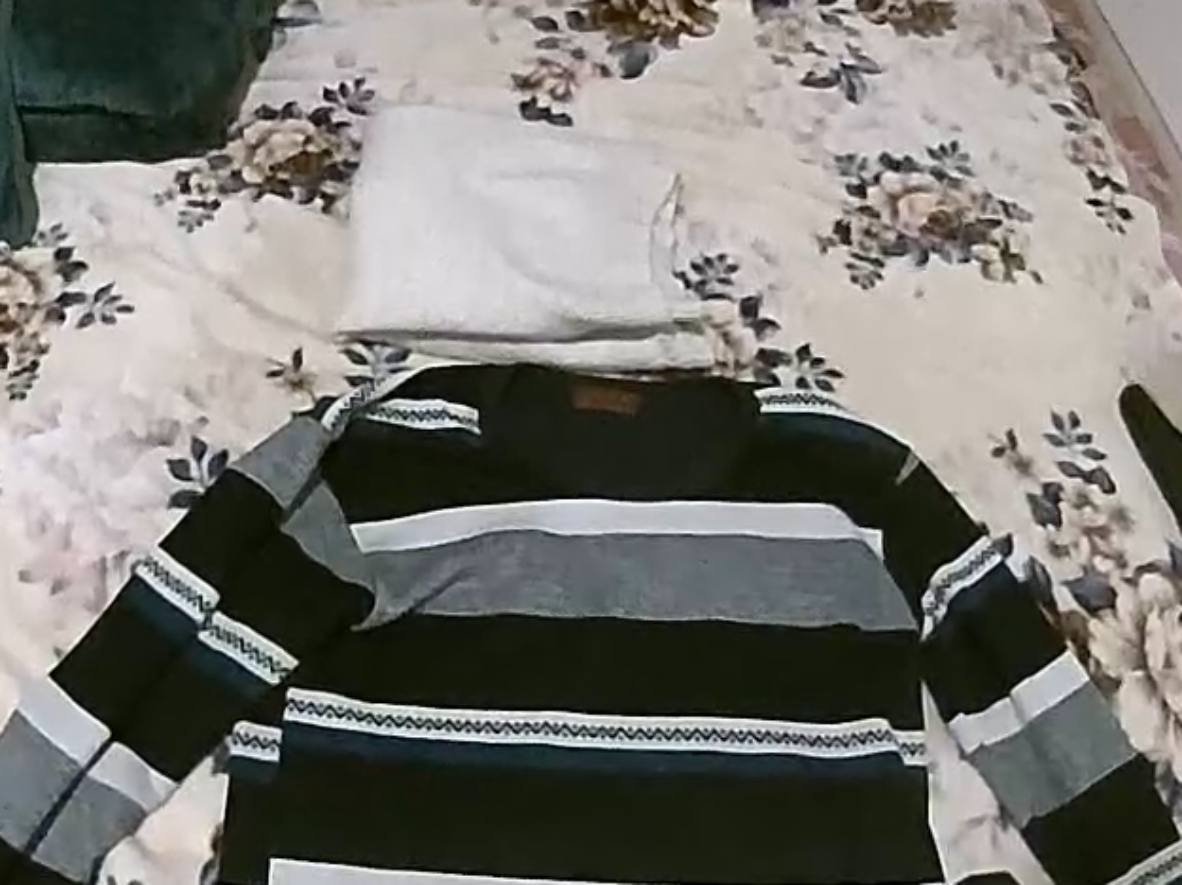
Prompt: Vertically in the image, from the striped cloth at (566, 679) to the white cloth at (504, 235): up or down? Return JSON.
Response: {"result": "up"}

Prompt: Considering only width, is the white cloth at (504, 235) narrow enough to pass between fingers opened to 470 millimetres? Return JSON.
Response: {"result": true}

